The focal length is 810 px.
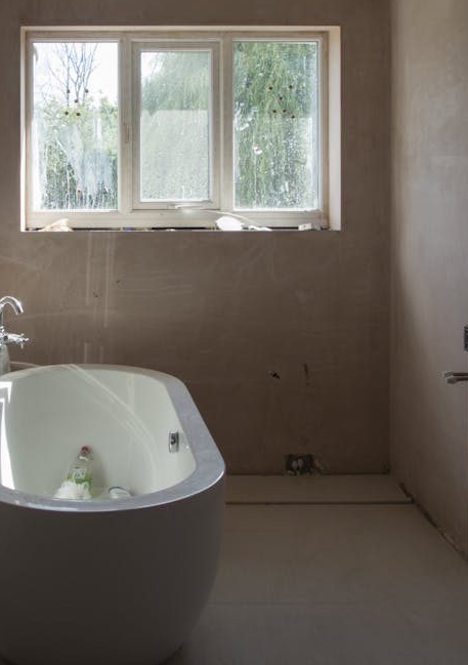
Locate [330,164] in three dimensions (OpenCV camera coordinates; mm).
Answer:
(453, -794, 3835)

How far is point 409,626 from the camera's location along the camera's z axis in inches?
102

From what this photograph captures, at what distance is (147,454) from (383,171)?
66.1 inches

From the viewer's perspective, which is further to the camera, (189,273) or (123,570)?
(189,273)

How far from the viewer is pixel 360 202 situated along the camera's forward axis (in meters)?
3.76

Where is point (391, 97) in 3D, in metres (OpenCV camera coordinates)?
(0.71, -1.06, 3.69)

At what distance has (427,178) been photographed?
3.29 meters

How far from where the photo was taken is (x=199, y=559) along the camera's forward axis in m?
2.06

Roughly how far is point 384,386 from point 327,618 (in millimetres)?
1463

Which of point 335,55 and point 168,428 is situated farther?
point 335,55

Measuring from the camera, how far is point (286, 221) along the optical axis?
12.7 ft

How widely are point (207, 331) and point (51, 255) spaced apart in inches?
31.2

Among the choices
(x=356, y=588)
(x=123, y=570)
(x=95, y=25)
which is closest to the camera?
(x=123, y=570)

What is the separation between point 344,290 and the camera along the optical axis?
3.80 meters

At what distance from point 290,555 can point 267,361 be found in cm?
101

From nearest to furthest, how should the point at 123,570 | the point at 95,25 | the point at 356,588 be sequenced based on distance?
the point at 123,570, the point at 356,588, the point at 95,25

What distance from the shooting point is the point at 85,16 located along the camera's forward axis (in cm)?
355

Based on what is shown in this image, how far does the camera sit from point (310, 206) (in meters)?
3.91

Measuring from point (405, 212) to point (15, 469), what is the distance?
1960mm

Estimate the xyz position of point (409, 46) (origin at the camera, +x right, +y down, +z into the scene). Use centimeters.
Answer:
(74, -121, 345)

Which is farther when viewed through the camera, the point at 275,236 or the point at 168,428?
the point at 275,236

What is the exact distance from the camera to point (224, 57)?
3767 mm

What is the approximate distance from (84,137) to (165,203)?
49cm
